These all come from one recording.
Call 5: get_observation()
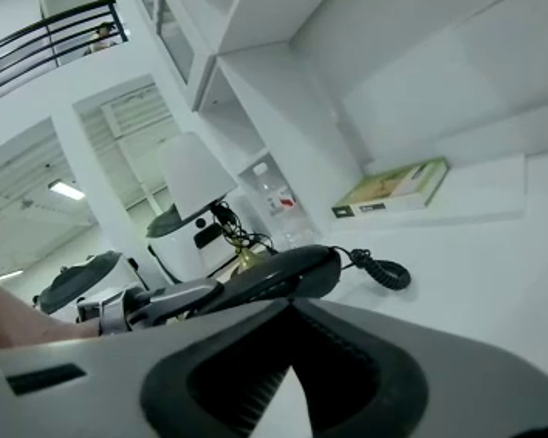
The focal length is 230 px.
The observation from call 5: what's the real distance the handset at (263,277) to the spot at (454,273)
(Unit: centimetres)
20.2 centimeters
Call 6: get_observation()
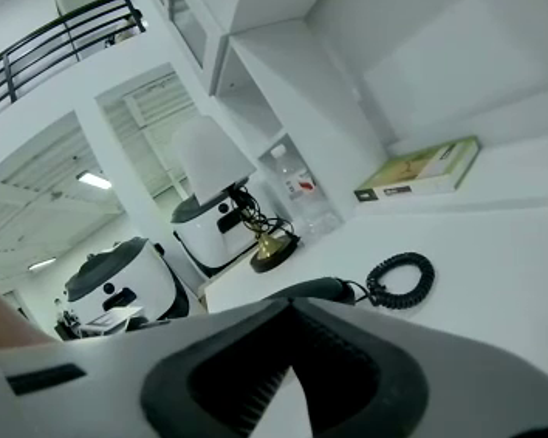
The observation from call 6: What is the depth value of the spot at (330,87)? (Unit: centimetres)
46.3 centimeters
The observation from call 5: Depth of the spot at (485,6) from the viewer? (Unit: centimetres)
18.0 centimeters
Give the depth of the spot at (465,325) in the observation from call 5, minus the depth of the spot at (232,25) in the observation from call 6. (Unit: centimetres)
-19.8 centimeters
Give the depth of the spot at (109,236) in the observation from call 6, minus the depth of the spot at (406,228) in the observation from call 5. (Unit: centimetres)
357.5 centimeters
